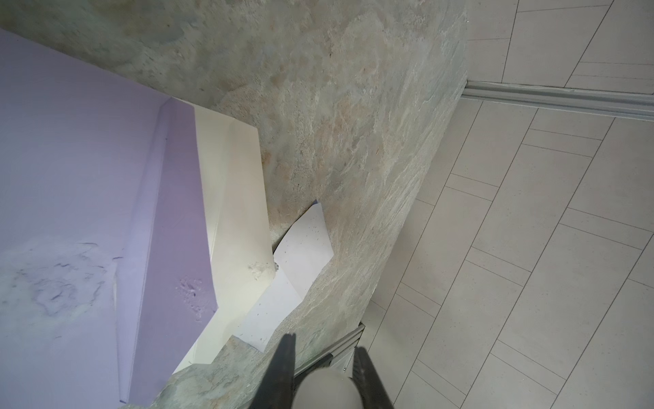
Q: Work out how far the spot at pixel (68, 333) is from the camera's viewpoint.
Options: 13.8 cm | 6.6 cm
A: 13.8 cm
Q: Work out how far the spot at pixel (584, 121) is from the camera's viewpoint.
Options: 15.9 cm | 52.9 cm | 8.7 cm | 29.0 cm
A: 52.9 cm
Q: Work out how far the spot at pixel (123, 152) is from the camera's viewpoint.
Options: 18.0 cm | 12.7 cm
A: 12.7 cm
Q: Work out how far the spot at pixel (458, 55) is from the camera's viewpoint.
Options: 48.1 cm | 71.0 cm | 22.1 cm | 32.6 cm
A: 48.1 cm
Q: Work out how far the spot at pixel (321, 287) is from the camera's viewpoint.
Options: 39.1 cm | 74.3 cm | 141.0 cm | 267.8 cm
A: 39.1 cm
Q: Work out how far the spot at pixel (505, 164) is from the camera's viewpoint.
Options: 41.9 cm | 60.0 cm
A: 60.0 cm
